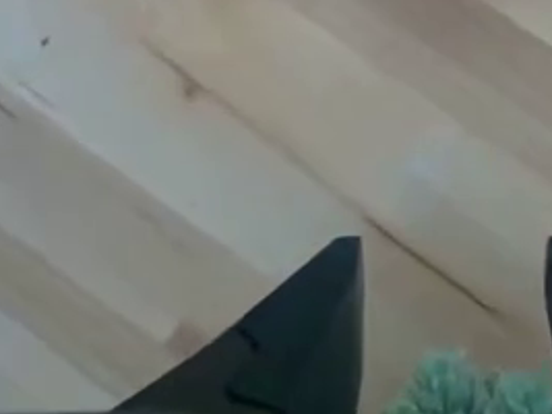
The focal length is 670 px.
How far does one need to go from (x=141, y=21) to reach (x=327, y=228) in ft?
0.363

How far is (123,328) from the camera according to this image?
0.277 metres

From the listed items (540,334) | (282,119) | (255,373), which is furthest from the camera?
(282,119)

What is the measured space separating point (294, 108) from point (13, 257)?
12.4 cm

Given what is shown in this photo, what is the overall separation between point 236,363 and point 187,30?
0.731ft

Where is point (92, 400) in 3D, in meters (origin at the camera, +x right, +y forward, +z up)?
(-0.067, 0.279, -0.073)

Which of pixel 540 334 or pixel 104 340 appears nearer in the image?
pixel 540 334

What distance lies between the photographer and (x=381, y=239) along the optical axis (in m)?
0.255

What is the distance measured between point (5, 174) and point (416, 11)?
174mm

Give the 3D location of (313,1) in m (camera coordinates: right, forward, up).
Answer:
(0.015, 0.261, 0.080)

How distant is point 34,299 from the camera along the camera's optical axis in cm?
28.5

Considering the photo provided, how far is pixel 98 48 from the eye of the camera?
281mm

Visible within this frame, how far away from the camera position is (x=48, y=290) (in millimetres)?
284

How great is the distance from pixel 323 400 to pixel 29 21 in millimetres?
255

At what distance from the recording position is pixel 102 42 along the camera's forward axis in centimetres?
28.0

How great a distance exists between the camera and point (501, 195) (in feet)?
0.801

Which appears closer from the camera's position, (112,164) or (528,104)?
(528,104)

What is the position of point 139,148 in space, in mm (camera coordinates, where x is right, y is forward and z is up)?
(-52, 276, 23)

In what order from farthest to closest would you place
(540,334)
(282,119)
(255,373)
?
(282,119)
(540,334)
(255,373)

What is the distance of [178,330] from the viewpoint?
0.272m

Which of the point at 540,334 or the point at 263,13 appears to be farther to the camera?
the point at 263,13

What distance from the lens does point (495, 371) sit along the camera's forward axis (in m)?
0.245
